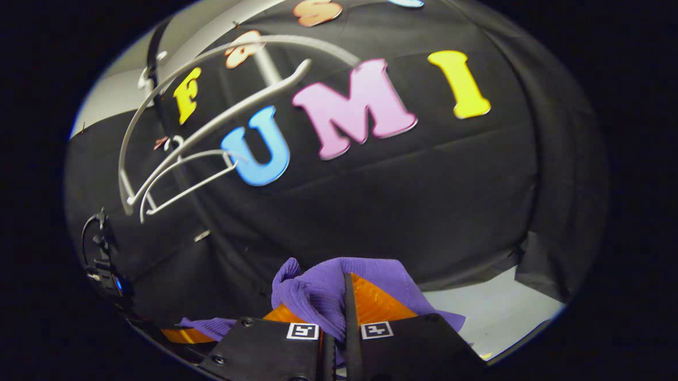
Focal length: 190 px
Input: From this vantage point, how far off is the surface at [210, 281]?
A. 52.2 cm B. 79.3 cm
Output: B
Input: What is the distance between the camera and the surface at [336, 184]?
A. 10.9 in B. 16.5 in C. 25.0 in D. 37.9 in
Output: C
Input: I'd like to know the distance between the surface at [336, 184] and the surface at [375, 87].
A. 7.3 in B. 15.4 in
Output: B
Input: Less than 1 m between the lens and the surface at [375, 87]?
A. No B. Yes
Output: B
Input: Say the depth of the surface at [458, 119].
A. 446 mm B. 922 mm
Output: A
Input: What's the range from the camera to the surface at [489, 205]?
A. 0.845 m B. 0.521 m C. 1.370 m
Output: B
